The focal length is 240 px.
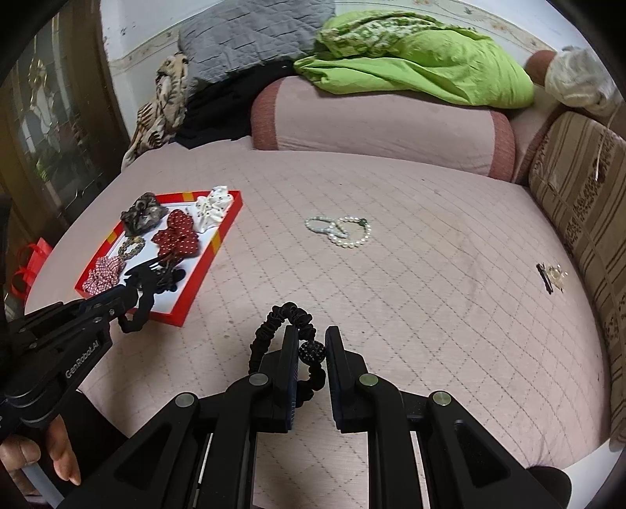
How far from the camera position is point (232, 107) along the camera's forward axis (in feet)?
1.974

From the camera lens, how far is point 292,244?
1.172ft

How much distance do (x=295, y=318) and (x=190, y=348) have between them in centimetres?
18.9

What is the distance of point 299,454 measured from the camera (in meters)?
0.176

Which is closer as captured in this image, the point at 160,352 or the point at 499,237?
the point at 160,352

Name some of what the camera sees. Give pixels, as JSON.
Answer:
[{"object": "beaded black hair tie", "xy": [312, 352]}]

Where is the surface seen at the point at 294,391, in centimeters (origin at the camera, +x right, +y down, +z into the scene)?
(-0.5, 4.3, 7.8)

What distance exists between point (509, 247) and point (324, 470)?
1.466 feet

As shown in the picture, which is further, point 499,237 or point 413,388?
point 499,237

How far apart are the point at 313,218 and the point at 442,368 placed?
0.293 m

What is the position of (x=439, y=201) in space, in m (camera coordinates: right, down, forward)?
(0.256, -0.135, 0.411)

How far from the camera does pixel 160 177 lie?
559 millimetres

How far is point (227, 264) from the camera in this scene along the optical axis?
1.097 ft

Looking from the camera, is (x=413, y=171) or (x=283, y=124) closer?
(x=413, y=171)

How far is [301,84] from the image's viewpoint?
0.534 meters

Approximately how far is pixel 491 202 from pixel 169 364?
0.657 m

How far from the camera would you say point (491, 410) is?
0.564ft

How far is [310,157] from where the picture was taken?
55.9 cm
